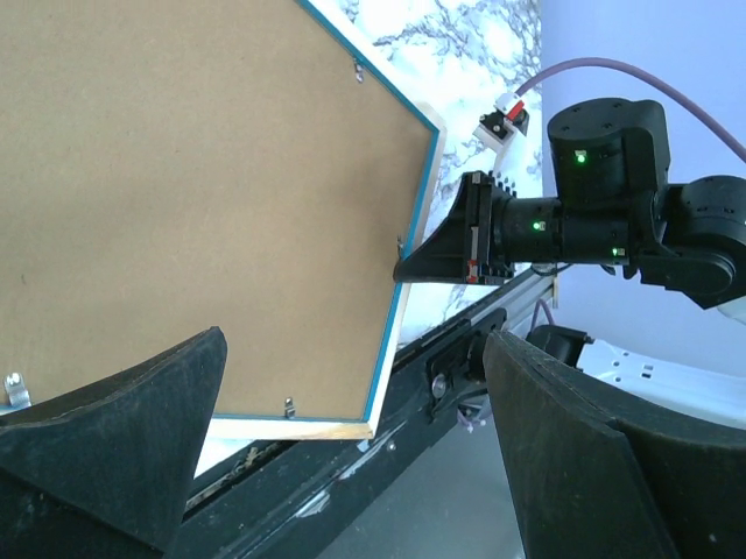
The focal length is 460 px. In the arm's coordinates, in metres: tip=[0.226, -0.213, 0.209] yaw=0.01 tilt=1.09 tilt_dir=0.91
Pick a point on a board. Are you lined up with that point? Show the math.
Board: pixel (222, 165)
Going straight down, the gripper lands at: (120, 294)
Gap right in the image ≈ 0.069 m
Gap up in the image ≈ 0.082 m
Image right, in the arm's axes = (cos(yaw), sin(yaw)) = (cos(0.01), sin(0.01)) = (1.000, 0.010)
Image up, in the arm's axes = (-sin(yaw), cos(yaw)) = (-0.010, 1.000)
Move = gap right · image right + gap up · image up = 0.069 · (1.000, 0.010) + 0.082 · (-0.010, 1.000) = (0.068, 0.083) m
New position = tip + move = (0.226, -0.213) + (0.068, 0.083) = (0.294, -0.130) m
Distance to move = √(0.068² + 0.083²) = 0.107 m
Lined up (within 0.02 m)? 0.107 ≥ 0.02, so no
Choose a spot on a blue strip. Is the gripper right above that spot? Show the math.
Blue strip: pixel (371, 70)
Going straight down, the gripper lands at: (120, 294)
Gap right in the image ≈ 0.214 m
Gap up in the image ≈ 0.181 m
Image right, in the arm's axes = (cos(yaw), sin(yaw)) = (cos(0.01), sin(0.01)) = (1.000, 0.010)
Image up, in the arm's axes = (-sin(yaw), cos(yaw)) = (-0.010, 1.000)
Move = gap right · image right + gap up · image up = 0.214 · (1.000, 0.010) + 0.181 · (-0.010, 1.000) = (0.212, 0.183) m
New position = tip + move = (0.226, -0.213) + (0.212, 0.183) = (0.438, -0.030) m
Distance to move = √(0.212² + 0.183²) = 0.280 m
Lined up (within 0.02 m)? 0.280 ≥ 0.02, so no
